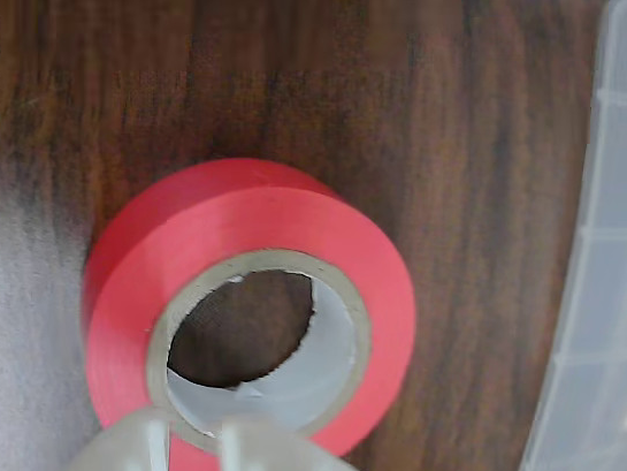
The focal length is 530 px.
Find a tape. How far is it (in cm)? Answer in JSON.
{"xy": [224, 220], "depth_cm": 8.9}
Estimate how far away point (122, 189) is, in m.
0.103
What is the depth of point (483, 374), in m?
0.147
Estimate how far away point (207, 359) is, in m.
0.123
